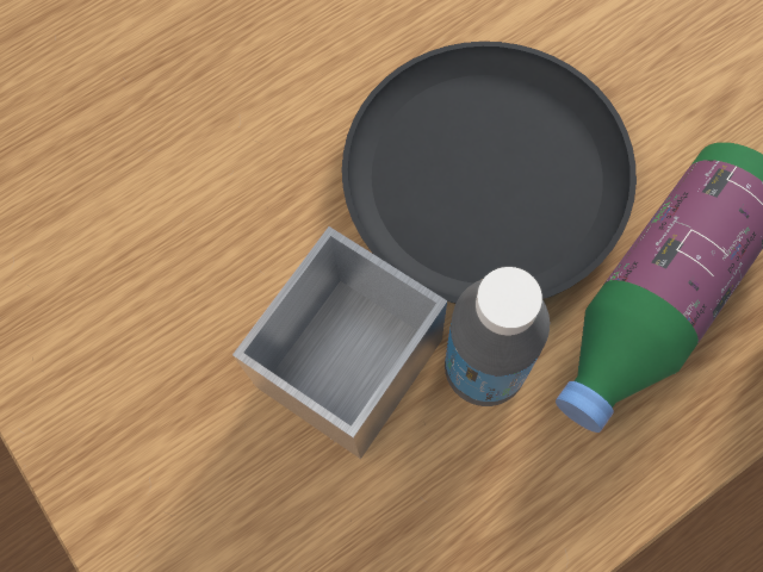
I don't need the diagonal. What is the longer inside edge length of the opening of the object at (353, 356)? ~8.0 centimeters
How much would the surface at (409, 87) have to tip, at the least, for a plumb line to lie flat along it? ~64°
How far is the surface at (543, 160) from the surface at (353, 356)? ~18.1 centimeters
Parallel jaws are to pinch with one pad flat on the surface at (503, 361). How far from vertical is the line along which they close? ~66°
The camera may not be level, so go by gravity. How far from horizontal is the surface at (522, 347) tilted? ~66°
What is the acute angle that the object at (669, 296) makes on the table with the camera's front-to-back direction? ~42°
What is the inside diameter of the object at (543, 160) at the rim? ~18.0 centimeters
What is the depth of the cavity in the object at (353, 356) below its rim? ~7.6 centimeters
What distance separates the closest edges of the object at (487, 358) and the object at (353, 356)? ~0.6 centimeters
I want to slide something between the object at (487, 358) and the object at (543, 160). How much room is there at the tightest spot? ~0.8 centimeters
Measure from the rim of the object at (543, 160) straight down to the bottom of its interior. ~1.2 centimeters
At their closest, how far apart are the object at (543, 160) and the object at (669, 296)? ~1.1 centimeters
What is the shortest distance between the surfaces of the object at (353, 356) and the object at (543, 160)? ~1.5 centimeters
